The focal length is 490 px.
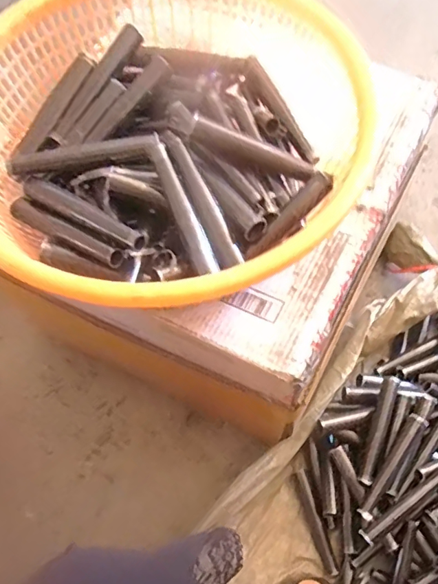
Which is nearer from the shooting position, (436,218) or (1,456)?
(1,456)

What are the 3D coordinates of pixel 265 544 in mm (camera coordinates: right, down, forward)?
(66, 361, 642)

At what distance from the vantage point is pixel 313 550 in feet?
2.103

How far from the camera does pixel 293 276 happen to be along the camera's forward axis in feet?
1.752

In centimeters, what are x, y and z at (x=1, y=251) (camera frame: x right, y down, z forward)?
(-17.6, -2.9, 41.0)

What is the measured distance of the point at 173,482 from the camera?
71.9 centimetres

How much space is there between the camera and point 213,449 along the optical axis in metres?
0.735

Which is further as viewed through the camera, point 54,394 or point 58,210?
point 54,394

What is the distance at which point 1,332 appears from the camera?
2.781 feet

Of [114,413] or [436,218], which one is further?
[436,218]

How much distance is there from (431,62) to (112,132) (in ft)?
2.723

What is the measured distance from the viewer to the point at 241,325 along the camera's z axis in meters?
0.510

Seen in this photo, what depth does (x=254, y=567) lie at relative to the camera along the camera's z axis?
627mm

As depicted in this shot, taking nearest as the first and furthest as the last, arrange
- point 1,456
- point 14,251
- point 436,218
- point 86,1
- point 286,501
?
point 14,251 → point 86,1 → point 286,501 → point 1,456 → point 436,218

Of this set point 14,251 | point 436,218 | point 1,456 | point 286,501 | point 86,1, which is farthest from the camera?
point 436,218

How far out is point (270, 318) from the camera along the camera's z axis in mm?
513

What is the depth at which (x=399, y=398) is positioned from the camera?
2.189 feet

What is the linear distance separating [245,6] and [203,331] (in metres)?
0.359

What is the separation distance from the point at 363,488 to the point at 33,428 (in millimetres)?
517

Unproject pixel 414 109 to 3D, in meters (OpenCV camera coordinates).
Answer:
(0.240, -0.216, 0.637)

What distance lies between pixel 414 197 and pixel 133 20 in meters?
0.569

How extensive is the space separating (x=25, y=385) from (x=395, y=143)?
2.141 ft

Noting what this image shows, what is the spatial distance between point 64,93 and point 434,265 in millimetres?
596
